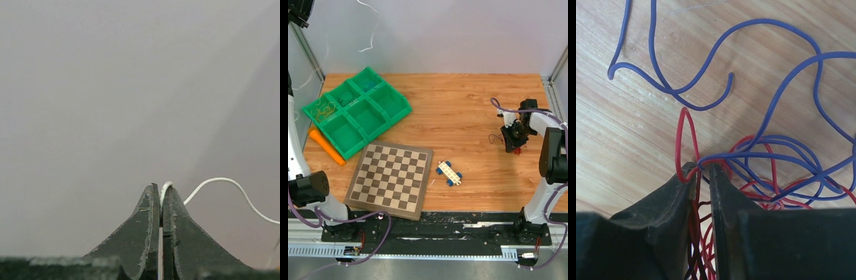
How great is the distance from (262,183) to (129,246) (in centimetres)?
88.1

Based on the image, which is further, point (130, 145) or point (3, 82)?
point (130, 145)

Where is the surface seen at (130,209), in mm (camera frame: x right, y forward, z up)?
(-18, 664, -133)

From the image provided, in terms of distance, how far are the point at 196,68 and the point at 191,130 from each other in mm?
123

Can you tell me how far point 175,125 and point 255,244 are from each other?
49.3cm

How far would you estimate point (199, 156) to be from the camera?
2.416 ft

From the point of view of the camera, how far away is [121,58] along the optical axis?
22.83 inches

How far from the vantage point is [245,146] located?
32.19 inches

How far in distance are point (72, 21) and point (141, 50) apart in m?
0.128

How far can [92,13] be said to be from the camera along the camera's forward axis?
535 mm

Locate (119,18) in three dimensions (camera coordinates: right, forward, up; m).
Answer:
(-0.031, 0.562, 0.192)

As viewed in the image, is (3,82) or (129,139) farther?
(129,139)

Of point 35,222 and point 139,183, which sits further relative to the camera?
point 139,183

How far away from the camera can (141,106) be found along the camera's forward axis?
62.4 cm

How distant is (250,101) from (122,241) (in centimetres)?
75.6

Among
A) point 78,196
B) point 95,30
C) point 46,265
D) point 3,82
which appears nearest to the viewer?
point 46,265

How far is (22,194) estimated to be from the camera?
0.537 m

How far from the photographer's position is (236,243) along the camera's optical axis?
2.930 feet

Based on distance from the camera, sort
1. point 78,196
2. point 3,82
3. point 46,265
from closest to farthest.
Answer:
1. point 46,265
2. point 3,82
3. point 78,196

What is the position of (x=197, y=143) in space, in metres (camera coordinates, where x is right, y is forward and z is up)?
(0.122, 0.726, -0.008)

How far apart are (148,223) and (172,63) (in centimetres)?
56.8

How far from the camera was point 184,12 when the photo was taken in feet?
2.064

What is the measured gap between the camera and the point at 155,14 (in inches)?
23.49
